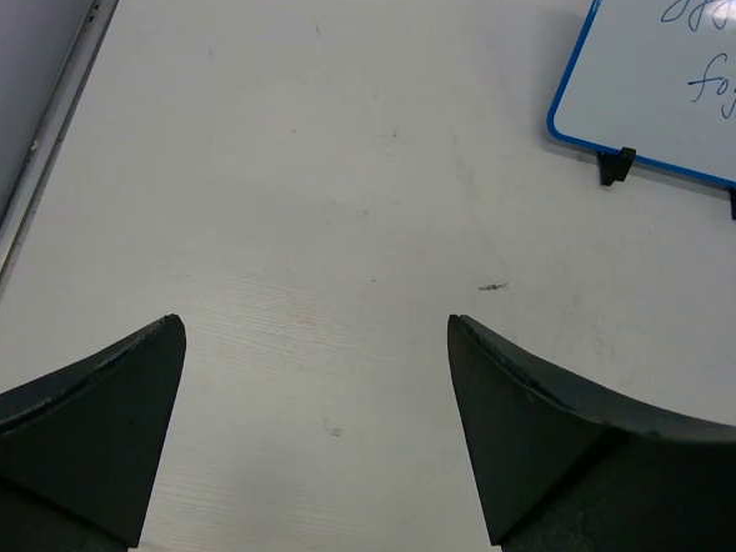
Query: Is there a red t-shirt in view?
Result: no
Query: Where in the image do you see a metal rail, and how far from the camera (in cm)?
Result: column 30, row 177, 42.2 centimetres
